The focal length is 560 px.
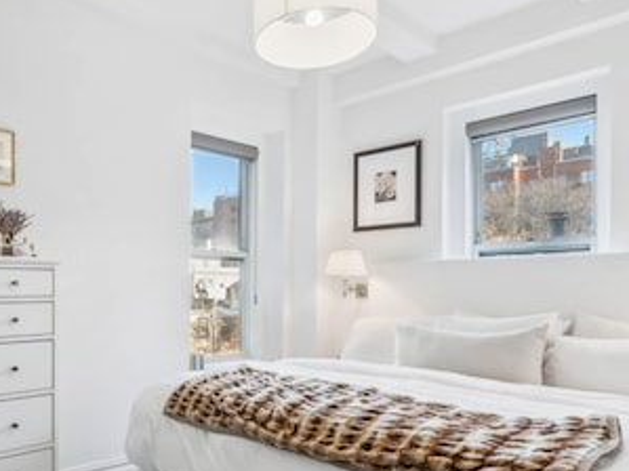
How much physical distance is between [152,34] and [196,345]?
6.56ft

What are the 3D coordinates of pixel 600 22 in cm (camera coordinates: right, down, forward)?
(142, -109, 345)

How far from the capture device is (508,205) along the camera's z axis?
150 inches

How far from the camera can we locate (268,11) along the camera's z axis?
1996mm

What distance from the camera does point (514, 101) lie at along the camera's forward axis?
3845 millimetres

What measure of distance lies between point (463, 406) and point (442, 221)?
199 cm

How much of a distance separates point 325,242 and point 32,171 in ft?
7.18

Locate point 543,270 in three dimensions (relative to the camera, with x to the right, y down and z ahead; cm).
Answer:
(122, 22, 346)

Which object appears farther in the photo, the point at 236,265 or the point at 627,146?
the point at 236,265

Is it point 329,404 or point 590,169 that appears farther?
point 590,169

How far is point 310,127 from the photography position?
13.9ft

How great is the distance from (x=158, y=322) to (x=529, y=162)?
244 cm

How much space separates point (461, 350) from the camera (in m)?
2.88

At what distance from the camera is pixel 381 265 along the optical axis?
4.03 meters

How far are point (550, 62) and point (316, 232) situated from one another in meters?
1.67

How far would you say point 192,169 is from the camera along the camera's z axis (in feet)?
12.2

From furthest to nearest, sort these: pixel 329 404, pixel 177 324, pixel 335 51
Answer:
pixel 177 324 > pixel 335 51 > pixel 329 404

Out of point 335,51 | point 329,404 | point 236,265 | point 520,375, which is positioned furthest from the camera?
point 236,265

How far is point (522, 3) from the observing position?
12.0 feet

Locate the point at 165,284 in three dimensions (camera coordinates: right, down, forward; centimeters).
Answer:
(-92, 30, 325)

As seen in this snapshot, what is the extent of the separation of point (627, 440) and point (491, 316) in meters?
1.93

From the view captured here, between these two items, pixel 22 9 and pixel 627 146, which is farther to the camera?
pixel 627 146

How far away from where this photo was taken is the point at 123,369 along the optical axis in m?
2.97
